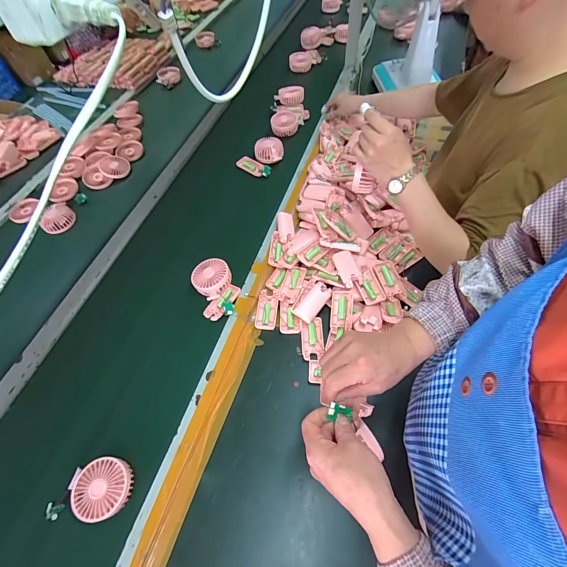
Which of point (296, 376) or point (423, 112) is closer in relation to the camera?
point (296, 376)

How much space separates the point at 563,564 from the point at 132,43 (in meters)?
1.99

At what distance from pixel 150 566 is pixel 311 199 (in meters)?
0.80

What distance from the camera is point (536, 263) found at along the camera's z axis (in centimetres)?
32.5

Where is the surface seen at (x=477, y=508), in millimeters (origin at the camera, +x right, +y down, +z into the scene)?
(138, 160, 223)

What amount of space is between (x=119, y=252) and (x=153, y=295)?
156 millimetres

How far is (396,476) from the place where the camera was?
1.694 feet

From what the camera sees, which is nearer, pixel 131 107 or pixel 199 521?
pixel 199 521

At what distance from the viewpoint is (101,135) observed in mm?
1077

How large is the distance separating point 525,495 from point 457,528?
114mm

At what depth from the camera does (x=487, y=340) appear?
0.26 metres

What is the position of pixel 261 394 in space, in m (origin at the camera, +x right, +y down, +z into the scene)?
(-0.043, 0.220, 0.621)

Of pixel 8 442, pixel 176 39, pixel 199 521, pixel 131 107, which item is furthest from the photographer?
pixel 131 107

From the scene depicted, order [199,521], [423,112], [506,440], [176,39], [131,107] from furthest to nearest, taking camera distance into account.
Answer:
1. [131,107]
2. [423,112]
3. [199,521]
4. [176,39]
5. [506,440]

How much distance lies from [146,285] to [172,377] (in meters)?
0.28

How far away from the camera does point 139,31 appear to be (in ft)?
5.25

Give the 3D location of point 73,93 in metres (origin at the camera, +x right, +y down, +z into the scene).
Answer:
(-0.898, -0.814, 1.337)

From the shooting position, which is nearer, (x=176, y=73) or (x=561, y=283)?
(x=561, y=283)

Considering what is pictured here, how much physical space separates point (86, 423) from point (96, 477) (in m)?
0.22

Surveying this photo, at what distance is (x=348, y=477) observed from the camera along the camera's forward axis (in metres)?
0.29

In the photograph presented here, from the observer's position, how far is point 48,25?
0.19 metres

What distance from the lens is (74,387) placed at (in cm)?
72.3

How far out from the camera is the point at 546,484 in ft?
0.57
